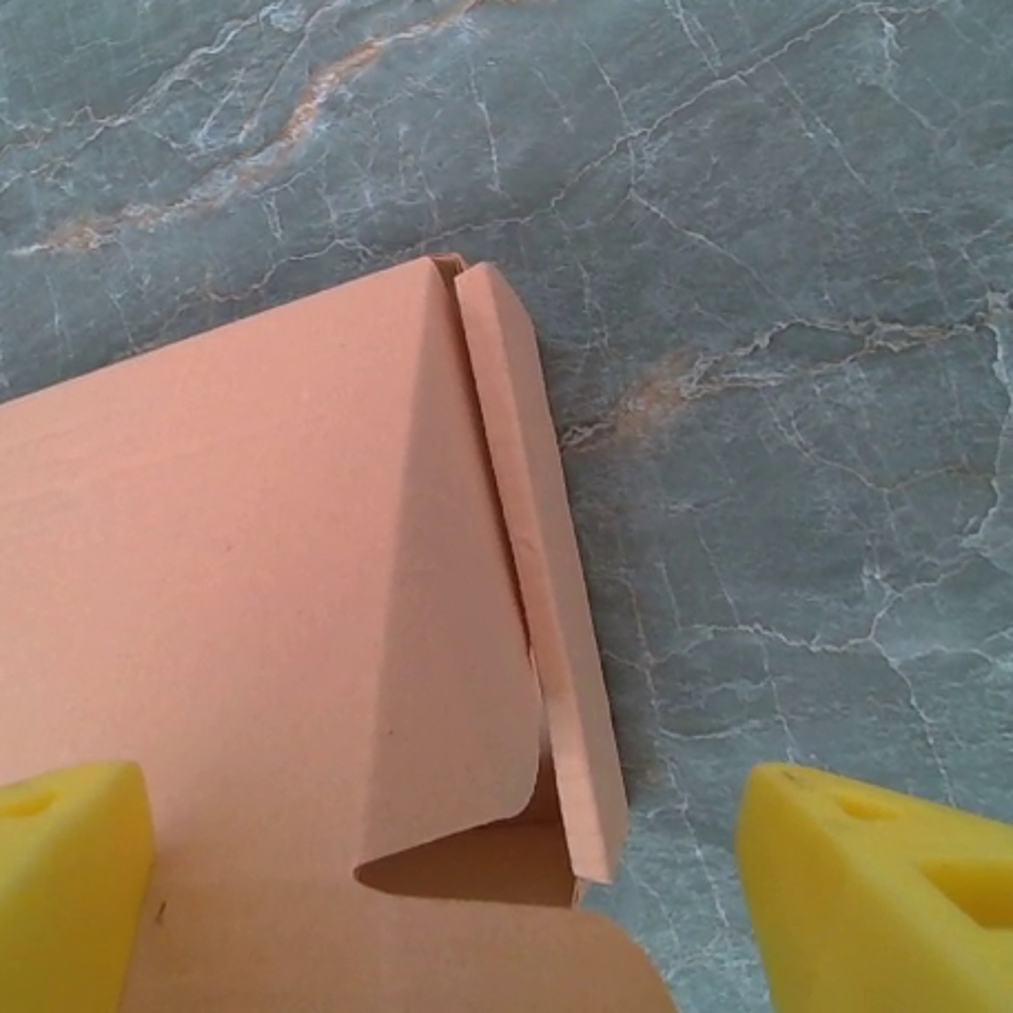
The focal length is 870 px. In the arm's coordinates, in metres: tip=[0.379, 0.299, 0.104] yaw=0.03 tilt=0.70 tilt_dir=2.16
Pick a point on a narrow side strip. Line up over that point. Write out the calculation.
Narrow side strip: pixel (533, 595)
Spot straight below the gripper: (573, 731)
Gap right in the picture ≈ -0.004 m
Gap up in the picture ≈ 0.022 m
Picture right, in the arm's axes = (cos(yaw), sin(yaw)) = (cos(0.03), sin(0.03)) = (1.000, 0.030)
Picture up, in the arm's axes = (-sin(yaw), cos(yaw)) = (-0.030, 1.000)
Move = gap right · picture right + gap up · picture up = -0.004 · (1.000, 0.030) + 0.022 · (-0.030, 1.000) = (-0.005, 0.022) m
Target = tip + move = (0.379, 0.299) + (-0.005, 0.022) = (0.374, 0.321) m
Length of the move = √((-0.005)² + 0.022²) = 0.023 m
Lined up to begin with (within 0.02 m)? 0.023 ≥ 0.02, so no
